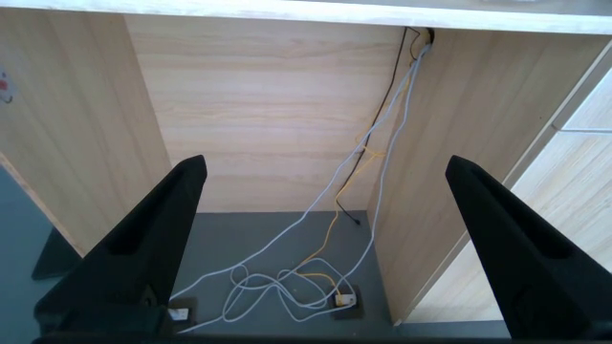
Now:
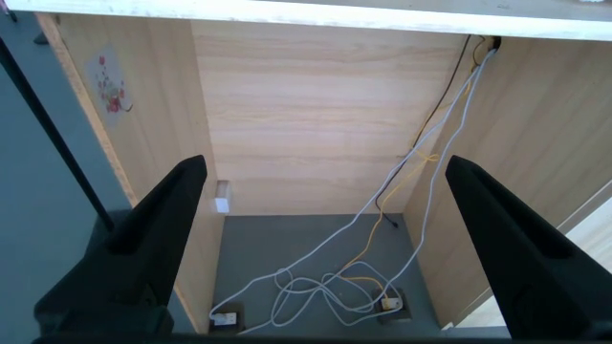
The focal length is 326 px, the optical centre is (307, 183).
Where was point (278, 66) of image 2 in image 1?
[218, 62]
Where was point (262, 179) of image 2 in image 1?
[218, 175]
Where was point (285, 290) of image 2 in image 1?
[239, 286]
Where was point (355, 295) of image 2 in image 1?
[308, 291]
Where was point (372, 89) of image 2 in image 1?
[315, 85]
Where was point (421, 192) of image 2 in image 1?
[378, 189]
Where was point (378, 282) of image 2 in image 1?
[330, 278]
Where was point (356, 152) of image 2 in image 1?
[309, 148]
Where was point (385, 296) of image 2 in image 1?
[338, 292]
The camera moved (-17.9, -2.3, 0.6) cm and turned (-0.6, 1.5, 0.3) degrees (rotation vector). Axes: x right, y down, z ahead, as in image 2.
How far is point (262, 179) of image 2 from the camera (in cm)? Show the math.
Match in image 1: (218, 175)
Lens distortion: small
Corrected for the turn = (218, 175) rotated by (0.6, -1.5, -0.3) degrees = (209, 172)
Parallax in x = 209 - 262 = -53 px
Pixels from centre = 209 - 307 = -98 px
Depth = (focal length · move right - pixels from centre · move ahead) / parallax = (326 · (-17.9) - (-98) · 0.6) / (-53) = (-5835.4 - (-58.8)) / (-53) = -5776.6 / (-53) = 109.0 cm
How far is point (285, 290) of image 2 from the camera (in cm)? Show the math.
Match in image 1: (239, 286)
Lens distortion: small
Corrected for the turn = (239, 286) rotated by (0.6, -1.5, -0.3) degrees = (231, 283)
Parallax in x = 231 - 285 = -54 px
Pixels from centre = 231 - 307 = -76 px
Depth = (focal length · move right - pixels from centre · move ahead) / parallax = (326 · (-17.9) - (-76) · 0.6) / (-54) = (-5835.4 - (-45.6)) / (-54) = -5789.8 / (-54) = 107.2 cm
